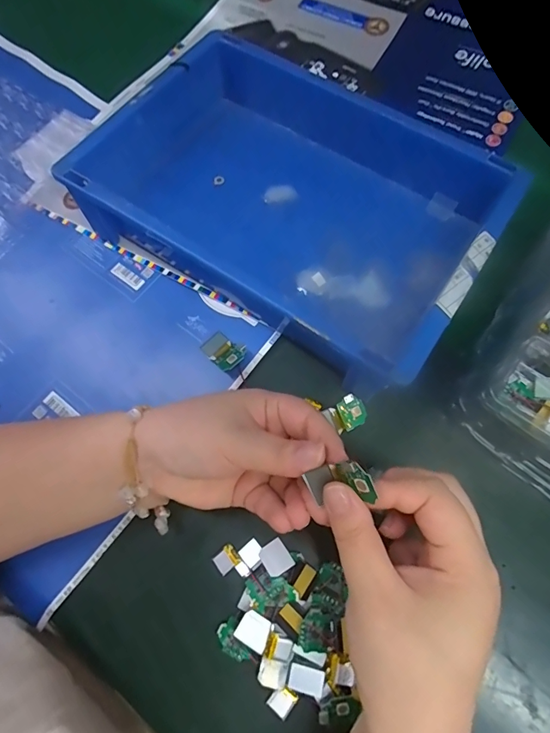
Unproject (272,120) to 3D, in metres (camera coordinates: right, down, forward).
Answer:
(-0.002, -0.238, 0.404)

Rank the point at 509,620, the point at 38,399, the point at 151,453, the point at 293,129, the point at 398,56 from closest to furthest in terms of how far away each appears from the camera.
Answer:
the point at 151,453
the point at 509,620
the point at 38,399
the point at 293,129
the point at 398,56

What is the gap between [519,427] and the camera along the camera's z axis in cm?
26.1

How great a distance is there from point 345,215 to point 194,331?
0.169m

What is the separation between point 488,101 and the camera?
17.07 inches

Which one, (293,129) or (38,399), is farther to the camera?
(293,129)

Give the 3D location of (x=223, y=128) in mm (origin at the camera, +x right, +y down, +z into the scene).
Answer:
(-50, -231, 405)

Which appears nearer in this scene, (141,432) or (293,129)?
(141,432)

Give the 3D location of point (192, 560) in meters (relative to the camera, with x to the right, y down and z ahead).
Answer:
(-0.059, 0.140, 0.300)

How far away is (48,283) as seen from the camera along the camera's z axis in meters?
0.365

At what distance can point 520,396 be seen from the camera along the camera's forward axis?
10.63 inches

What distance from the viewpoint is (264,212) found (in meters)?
0.368

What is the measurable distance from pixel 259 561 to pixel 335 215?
0.288 meters

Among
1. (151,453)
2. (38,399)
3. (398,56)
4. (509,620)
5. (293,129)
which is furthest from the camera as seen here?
(398,56)

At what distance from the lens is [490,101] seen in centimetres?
43.4

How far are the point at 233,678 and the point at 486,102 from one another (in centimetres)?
56.4

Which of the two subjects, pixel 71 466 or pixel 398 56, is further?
pixel 398 56

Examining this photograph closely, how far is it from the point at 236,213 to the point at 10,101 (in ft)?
0.943

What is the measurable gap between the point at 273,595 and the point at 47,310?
11.46 inches

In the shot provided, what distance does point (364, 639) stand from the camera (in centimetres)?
18.6

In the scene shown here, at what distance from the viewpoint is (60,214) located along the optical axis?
0.390 m

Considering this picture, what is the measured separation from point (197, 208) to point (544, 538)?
1.215 ft

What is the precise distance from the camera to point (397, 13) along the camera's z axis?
48.3cm
